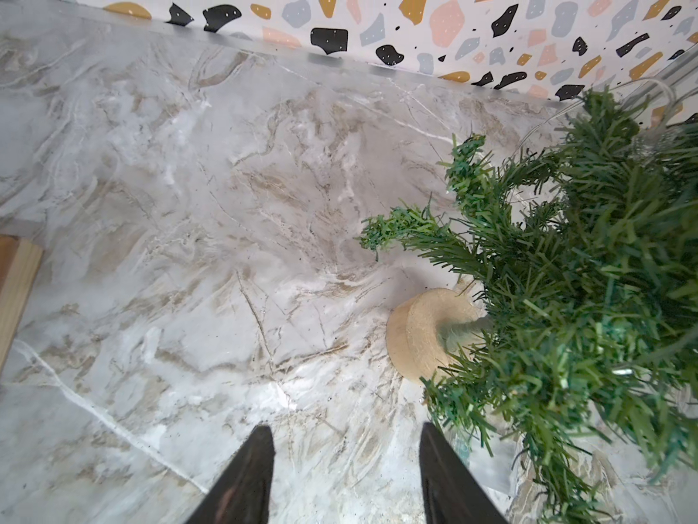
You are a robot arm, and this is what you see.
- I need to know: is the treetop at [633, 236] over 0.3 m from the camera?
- no
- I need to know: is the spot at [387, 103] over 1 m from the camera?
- no
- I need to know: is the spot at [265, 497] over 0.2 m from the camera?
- no
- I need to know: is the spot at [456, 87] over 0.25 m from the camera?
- yes
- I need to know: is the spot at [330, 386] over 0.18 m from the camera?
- yes
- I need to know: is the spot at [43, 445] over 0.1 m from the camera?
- yes
